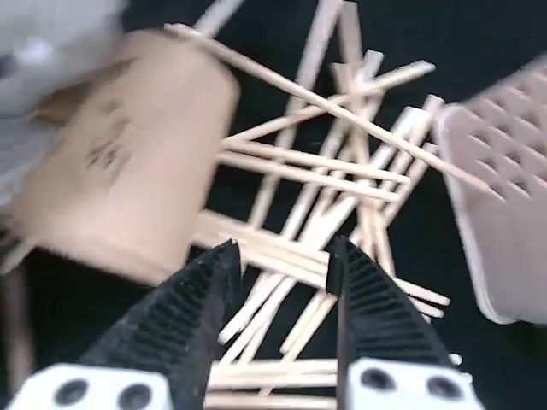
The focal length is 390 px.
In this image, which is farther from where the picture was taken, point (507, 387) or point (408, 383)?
point (507, 387)

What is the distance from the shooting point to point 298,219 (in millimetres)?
217

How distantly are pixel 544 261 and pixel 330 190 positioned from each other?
0.375ft

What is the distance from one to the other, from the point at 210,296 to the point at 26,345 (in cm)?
12.5

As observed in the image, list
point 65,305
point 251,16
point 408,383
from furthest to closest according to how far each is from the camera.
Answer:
point 251,16, point 65,305, point 408,383

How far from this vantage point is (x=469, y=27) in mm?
267

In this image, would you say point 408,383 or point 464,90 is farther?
point 464,90

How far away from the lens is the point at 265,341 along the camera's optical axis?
20.5cm

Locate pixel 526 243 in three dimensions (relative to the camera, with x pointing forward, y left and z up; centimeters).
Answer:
(20.7, -13.7, -2.3)

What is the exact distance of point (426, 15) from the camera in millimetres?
259

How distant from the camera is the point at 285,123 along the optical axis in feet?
0.729

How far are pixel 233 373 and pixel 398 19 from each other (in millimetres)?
236

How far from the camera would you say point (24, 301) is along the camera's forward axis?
0.592ft

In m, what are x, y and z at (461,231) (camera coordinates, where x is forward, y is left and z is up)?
(0.245, -0.122, -0.020)

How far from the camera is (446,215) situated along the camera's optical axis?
24.5cm

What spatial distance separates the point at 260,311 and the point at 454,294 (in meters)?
0.122

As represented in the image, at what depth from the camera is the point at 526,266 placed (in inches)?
8.25

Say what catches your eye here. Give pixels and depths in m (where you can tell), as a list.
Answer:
- cup [120,166]
- basket [504,196]: 0.215 m
- chopsticks [325,178]: 0.222 m
